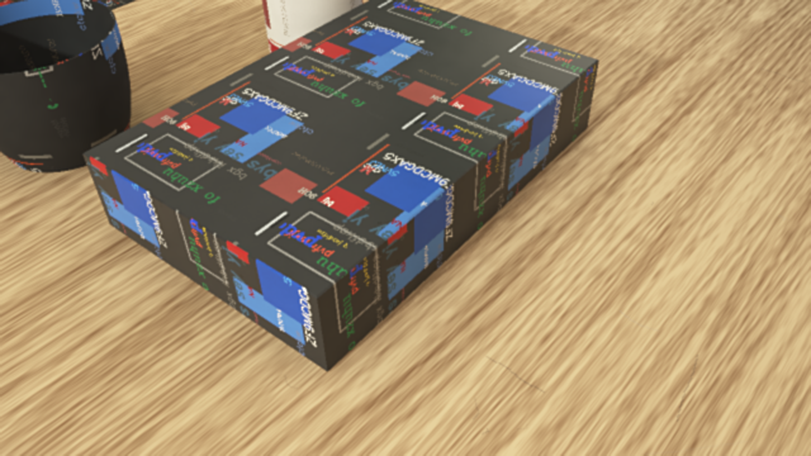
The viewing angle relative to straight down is 48°.
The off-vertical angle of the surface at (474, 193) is 0°.
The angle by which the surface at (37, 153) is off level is 75°.
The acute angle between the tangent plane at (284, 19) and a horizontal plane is 90°.
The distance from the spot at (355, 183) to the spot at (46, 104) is 0.197 meters.
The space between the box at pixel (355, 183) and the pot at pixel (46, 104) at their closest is 0.049 meters.
